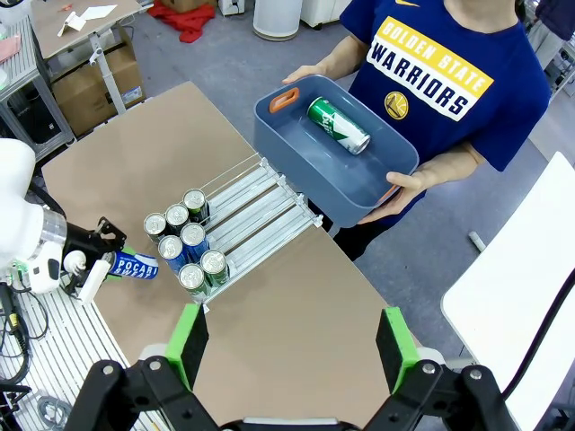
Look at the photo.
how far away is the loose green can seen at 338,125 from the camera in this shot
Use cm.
Approximately 65.7 centimeters.
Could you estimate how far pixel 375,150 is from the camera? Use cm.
Approximately 67.6 centimeters.
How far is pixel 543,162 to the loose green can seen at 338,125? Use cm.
Approximately 241.9 centimeters.
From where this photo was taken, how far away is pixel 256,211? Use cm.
Approximately 85.3 centimeters.
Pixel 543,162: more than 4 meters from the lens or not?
No.
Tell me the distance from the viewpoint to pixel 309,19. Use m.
Approximately 2.543 meters.
